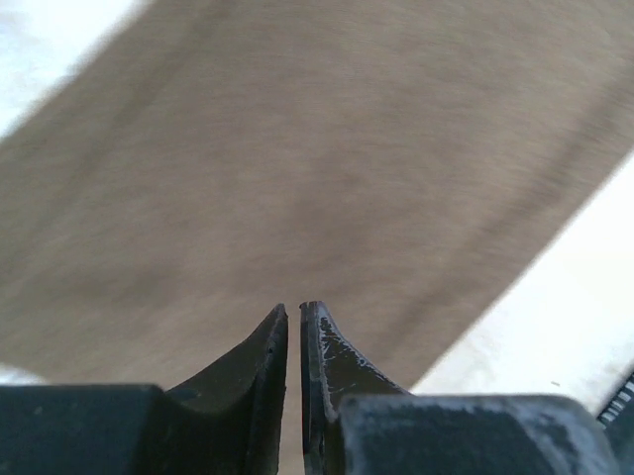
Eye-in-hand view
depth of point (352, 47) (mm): 212
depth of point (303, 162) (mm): 221
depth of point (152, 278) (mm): 217
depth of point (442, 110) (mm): 232
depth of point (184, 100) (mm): 200
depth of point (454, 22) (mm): 222
